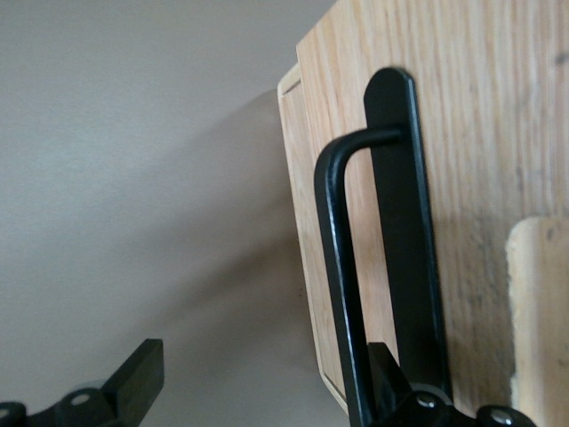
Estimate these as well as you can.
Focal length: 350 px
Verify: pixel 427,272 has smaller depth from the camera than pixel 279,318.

Yes.

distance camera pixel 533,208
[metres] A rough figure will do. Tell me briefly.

That's 0.10 m.

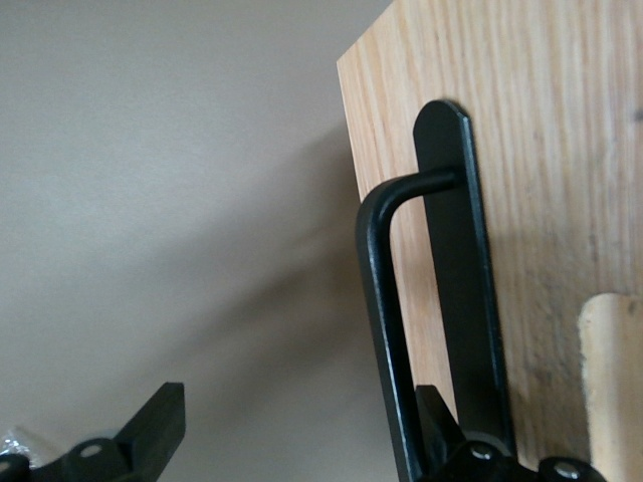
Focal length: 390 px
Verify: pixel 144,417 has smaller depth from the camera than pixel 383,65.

Yes.

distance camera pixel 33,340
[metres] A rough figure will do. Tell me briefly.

That's 0.32 m.

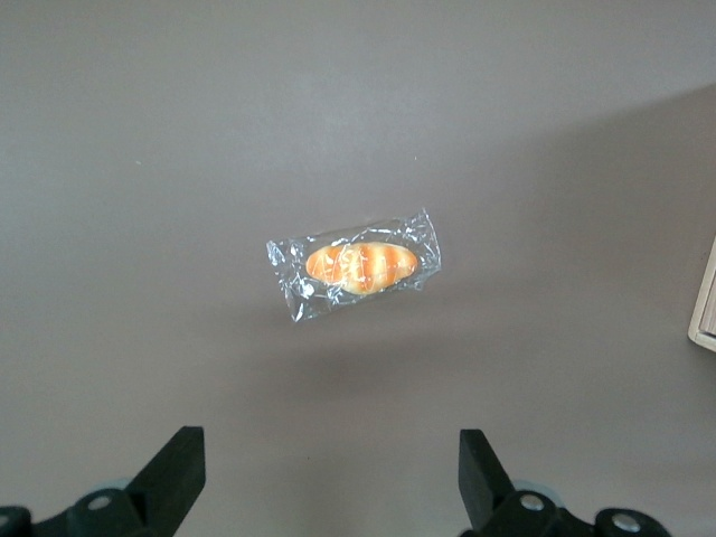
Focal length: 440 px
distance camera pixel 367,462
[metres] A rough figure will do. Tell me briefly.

That's 0.58 m.

